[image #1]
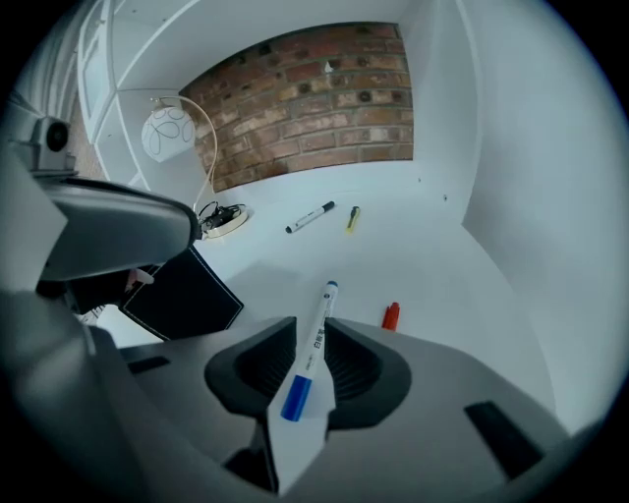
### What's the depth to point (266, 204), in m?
0.48 m.

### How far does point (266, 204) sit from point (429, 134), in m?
0.51 m.

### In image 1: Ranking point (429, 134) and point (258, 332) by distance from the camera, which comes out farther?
Point (429, 134).

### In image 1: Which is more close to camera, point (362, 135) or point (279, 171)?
Point (362, 135).

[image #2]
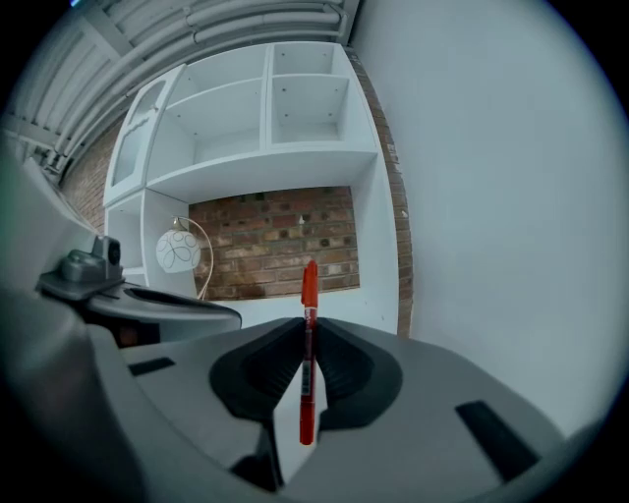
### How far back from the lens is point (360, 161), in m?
0.39 m.

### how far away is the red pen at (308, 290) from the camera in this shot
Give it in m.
0.12 m.

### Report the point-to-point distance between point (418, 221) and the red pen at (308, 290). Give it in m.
0.71 m.

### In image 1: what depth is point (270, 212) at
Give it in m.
0.42 m.

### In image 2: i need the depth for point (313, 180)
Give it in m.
0.51 m.

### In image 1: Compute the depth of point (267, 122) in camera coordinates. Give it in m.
0.40 m.

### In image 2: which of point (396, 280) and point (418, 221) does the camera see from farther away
Point (418, 221).

